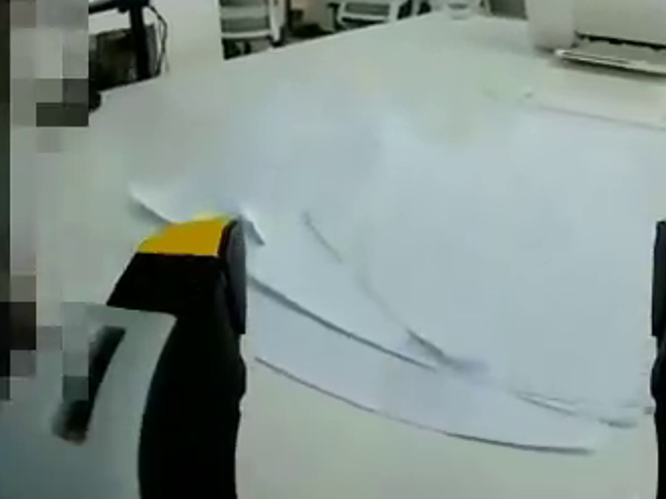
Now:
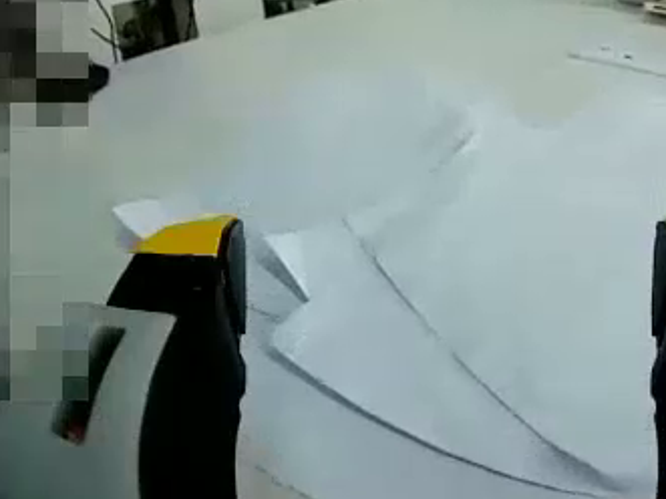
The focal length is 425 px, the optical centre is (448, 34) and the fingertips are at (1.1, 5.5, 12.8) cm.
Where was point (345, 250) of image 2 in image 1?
[313, 254]
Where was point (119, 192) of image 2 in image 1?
[117, 201]
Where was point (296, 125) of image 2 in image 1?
[260, 145]
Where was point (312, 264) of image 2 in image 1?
[284, 270]
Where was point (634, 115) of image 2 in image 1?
[546, 147]
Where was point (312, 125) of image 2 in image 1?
[273, 146]
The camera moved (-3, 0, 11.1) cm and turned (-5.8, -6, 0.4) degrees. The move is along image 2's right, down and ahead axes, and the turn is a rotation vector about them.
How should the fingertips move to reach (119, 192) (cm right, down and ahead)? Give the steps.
In image 1: (117, 201)
Lens distortion: too large to triangulate
Estimated depth ≈ 20.8 cm
Right of the camera ≈ -22.2 cm
Down from the camera ≈ 10.7 cm
From the fingertips = (right, down, depth) − fingertips = (-22.2, 10.7, 20.8) − (1.1, 5.5, 12.8) = (-23.3, 5.2, 8.0) cm
Would the fingertips close on that exact spot? no
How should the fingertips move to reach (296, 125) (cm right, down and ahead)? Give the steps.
In image 1: (260, 145)
Lens distortion: too large to triangulate
Estimated depth ≈ 31.5 cm
Right of the camera ≈ -12.0 cm
Down from the camera ≈ 7.3 cm
From the fingertips = (right, down, depth) − fingertips = (-12.0, 7.3, 31.5) − (1.1, 5.5, 12.8) = (-13.1, 1.8, 18.7) cm
Would the fingertips close on that exact spot? no
